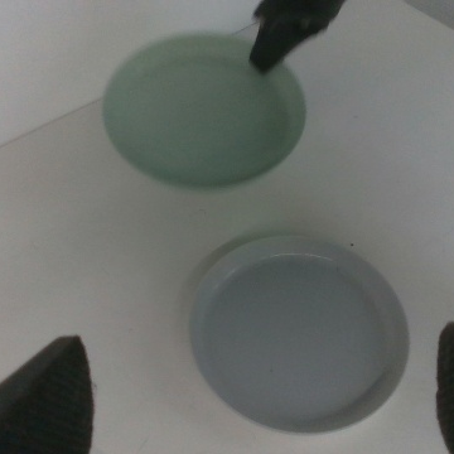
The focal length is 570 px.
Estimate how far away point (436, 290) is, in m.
0.548
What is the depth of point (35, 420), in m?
0.092
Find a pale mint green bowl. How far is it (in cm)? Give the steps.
Pixel: (206, 119)
Endpoints: (104, 110), (304, 110)
Apparent span = 304 - 104 = 200 px
Physical span ~ 18.5 cm
Depth = focal length * physical span / apparent span = 570 * 18.5 / 200 = 52.7 cm
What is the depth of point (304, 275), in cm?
55.8
